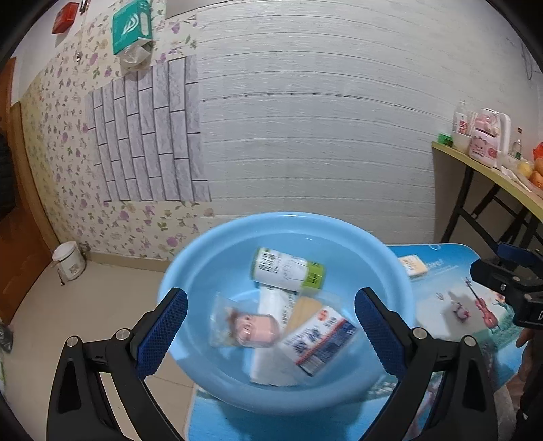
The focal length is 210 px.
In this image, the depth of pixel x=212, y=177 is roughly seventy-seven centimetres.
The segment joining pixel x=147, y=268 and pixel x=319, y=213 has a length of one hundred two centimetres.
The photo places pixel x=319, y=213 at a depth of eighty-two centimetres.
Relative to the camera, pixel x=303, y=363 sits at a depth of fifteen centimetres.
